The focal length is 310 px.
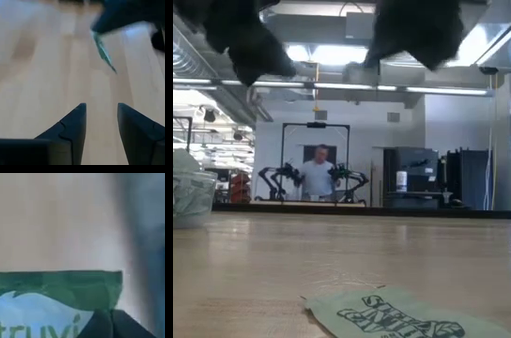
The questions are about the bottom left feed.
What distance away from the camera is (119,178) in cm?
62.4

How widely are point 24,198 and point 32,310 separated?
0.285 m

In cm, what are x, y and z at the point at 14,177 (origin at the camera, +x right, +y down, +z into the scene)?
(-8.2, -9.3, 37.2)

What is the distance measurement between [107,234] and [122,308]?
0.410 ft

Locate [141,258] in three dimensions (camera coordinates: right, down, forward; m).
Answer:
(0.109, 0.006, 0.569)

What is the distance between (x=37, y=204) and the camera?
39.1 cm

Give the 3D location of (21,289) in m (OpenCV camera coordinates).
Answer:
(-0.022, 0.012, 0.109)

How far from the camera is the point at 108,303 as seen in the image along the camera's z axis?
108 millimetres

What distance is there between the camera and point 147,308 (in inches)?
21.48

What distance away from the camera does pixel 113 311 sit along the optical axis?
0.105m

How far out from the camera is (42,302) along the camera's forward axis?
0.355 feet

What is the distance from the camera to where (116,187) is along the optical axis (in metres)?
0.611

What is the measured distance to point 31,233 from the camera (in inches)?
14.34

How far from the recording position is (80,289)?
0.110 metres

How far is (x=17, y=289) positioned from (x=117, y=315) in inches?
1.45

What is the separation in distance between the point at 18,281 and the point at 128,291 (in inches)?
16.54

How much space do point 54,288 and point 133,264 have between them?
464 mm
